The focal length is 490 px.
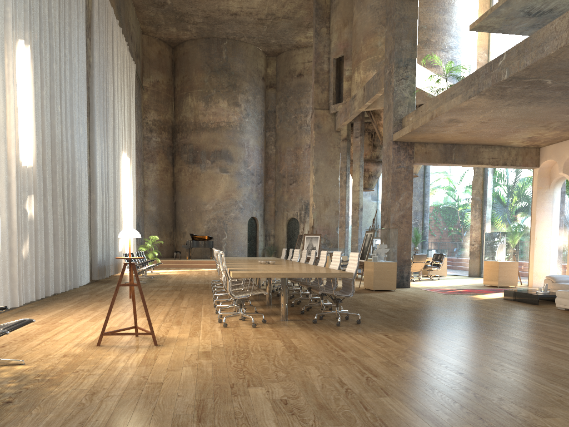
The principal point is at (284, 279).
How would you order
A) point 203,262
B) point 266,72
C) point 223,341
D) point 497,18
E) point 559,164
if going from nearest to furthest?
point 223,341 < point 497,18 < point 559,164 < point 203,262 < point 266,72

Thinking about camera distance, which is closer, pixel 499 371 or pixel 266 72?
pixel 499 371

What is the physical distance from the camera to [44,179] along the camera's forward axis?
361 inches

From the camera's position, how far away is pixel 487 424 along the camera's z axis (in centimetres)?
309

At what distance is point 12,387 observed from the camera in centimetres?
376

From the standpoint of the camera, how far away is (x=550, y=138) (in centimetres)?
1220

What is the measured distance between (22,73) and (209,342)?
596 centimetres

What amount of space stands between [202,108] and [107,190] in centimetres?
1184

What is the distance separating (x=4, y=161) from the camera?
736 cm

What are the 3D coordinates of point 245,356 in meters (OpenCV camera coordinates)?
(-0.39, 0.77, 4.91)

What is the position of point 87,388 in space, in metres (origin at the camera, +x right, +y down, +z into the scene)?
(-1.51, 0.84, 3.75)

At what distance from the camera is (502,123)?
10781 millimetres

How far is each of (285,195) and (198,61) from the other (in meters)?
8.15

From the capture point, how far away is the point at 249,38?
24770 millimetres

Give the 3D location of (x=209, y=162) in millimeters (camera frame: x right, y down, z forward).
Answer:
(-3859, -6064, 25215)

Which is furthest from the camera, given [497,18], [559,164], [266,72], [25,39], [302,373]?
[266,72]

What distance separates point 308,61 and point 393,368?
2465 centimetres

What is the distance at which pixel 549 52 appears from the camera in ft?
22.7

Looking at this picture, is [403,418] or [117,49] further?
[117,49]

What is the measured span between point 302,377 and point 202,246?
67.1 ft

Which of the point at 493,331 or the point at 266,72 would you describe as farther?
the point at 266,72

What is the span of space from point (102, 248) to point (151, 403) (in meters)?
11.8

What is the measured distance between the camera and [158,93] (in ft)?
82.6
